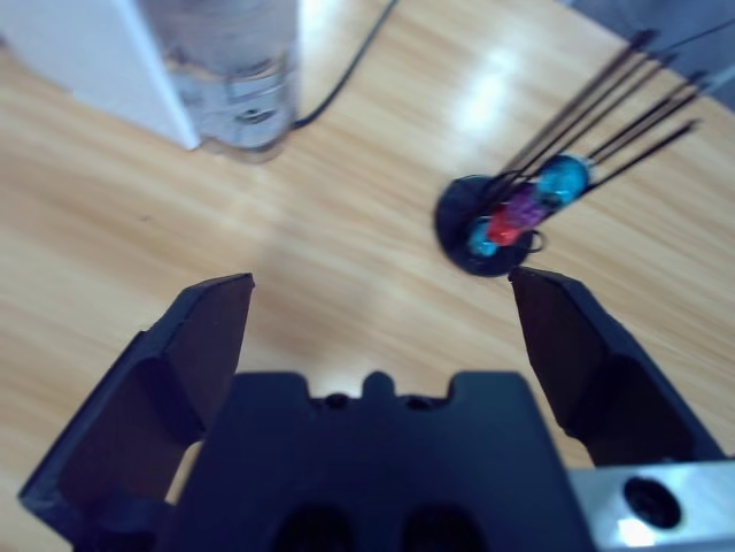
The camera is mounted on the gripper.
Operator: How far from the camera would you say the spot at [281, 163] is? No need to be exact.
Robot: Roughly 0.33 m.
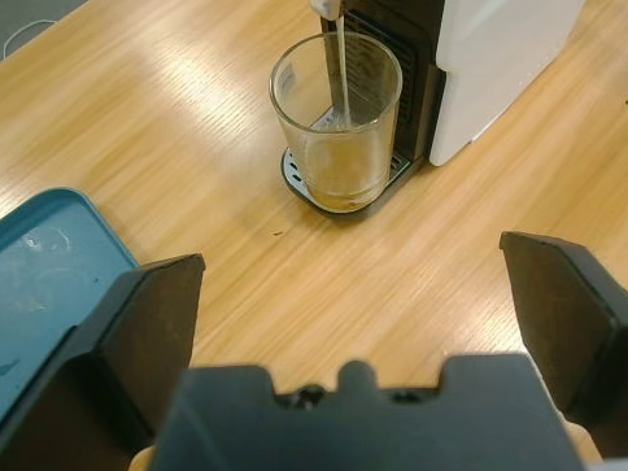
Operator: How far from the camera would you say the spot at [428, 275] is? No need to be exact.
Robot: Roughly 0.28 m.
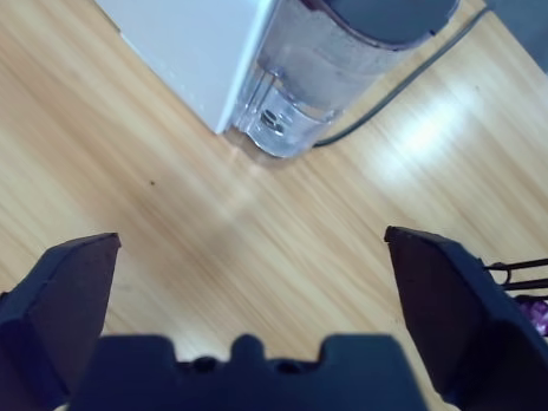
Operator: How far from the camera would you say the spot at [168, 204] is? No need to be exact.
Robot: Roughly 0.30 m.
